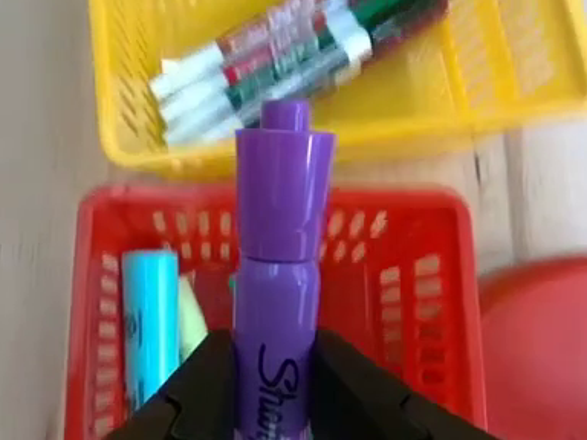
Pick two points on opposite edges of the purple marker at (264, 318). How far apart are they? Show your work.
Physical size ≈ 1.6 cm
Edges: (234, 318), (317, 320)
Apparent size = √((317 - 234)² + (320 - 318)²) = 83 px
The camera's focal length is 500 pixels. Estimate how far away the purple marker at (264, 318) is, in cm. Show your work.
Depth = focal length × physical size / apparent size = 500 × 1.6 / 83 = 9.6 cm
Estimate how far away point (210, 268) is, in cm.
18.9
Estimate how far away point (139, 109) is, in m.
0.168
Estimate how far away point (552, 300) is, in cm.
16.9
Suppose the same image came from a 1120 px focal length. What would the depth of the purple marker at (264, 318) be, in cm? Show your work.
Depth = focal length × physical size / apparent size = 1120 × 1.6 / 83 = 21.6 cm
